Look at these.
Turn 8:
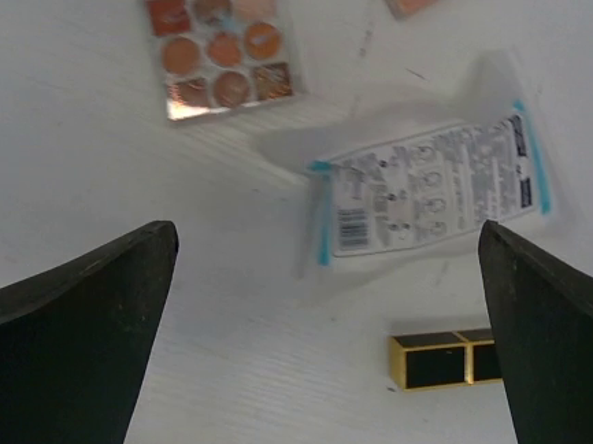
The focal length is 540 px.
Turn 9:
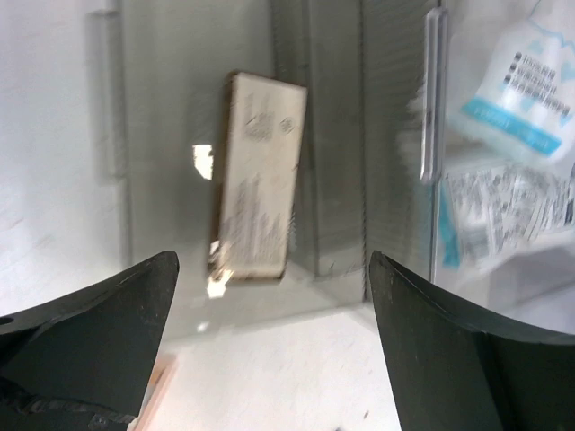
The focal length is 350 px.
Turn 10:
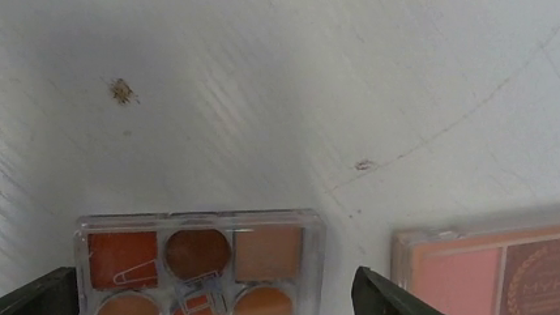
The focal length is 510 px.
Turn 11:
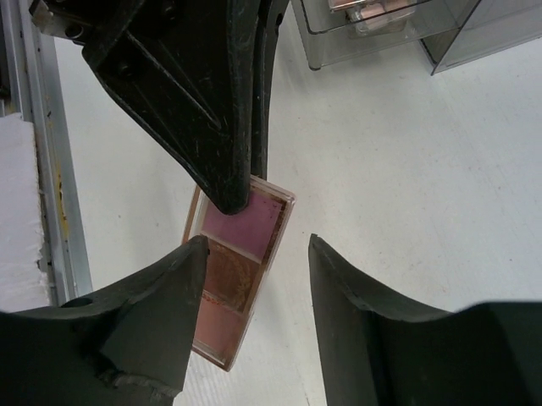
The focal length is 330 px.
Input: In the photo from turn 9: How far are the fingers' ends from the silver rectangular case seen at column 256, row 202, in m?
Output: Around 0.088 meters, I'd say.
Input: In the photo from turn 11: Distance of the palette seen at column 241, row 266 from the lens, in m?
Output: The palette seen at column 241, row 266 sits about 0.157 meters away.
